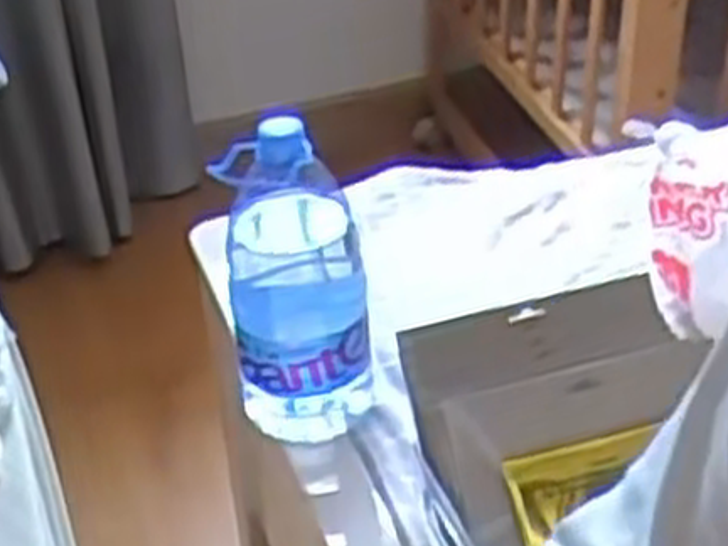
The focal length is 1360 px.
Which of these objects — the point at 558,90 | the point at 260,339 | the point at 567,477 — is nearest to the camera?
the point at 567,477

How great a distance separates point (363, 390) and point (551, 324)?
0.591 feet

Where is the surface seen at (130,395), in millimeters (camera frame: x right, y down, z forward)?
(-278, 146, 1603)

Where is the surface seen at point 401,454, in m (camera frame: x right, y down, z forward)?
(0.028, 0.137, 1.030)

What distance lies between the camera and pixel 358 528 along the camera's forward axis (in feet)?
3.57

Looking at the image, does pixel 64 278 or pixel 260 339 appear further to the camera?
pixel 64 278

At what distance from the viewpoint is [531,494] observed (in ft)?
2.86

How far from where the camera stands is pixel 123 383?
1.61m

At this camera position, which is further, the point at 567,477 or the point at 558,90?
the point at 558,90

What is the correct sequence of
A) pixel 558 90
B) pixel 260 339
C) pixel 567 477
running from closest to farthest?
pixel 567 477, pixel 260 339, pixel 558 90

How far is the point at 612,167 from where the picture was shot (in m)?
1.30

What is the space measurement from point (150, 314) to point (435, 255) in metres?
0.55

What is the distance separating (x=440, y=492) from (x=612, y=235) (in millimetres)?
406

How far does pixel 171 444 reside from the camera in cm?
156.0

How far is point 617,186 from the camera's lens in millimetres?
1281

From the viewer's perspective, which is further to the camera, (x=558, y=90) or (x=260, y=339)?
(x=558, y=90)

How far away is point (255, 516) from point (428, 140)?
90.2cm

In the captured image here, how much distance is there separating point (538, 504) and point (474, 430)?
62 mm

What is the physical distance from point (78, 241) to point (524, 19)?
76.0 cm

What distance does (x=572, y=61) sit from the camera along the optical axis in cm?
176.0

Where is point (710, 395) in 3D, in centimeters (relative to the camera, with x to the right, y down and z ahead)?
(9.0, 3.2, 35.6)

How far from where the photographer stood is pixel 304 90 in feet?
7.09

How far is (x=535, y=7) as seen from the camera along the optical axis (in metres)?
1.78
